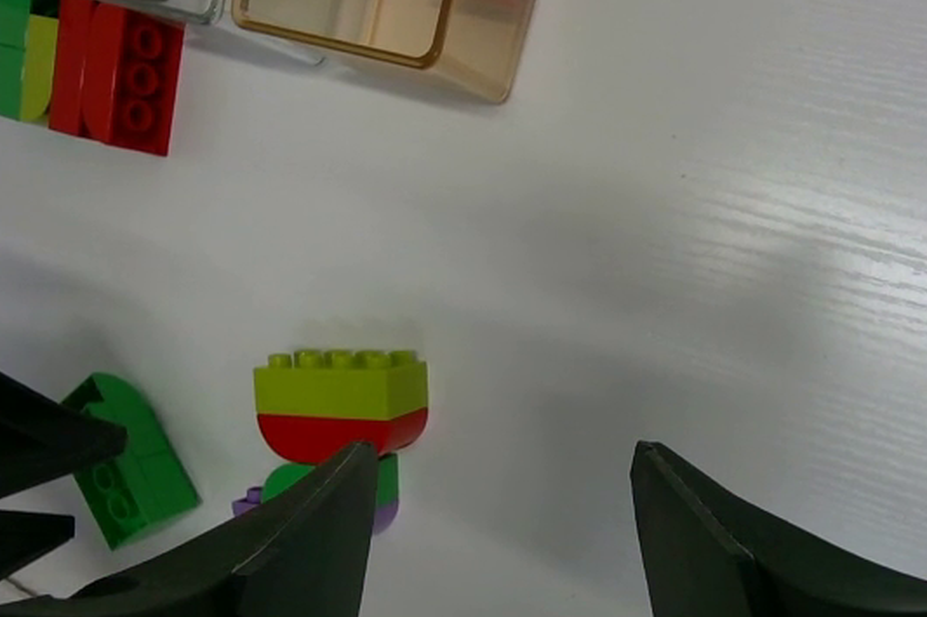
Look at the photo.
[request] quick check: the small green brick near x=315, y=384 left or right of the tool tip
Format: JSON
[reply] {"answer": "left"}
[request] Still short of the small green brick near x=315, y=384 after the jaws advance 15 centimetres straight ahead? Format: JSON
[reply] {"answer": false}
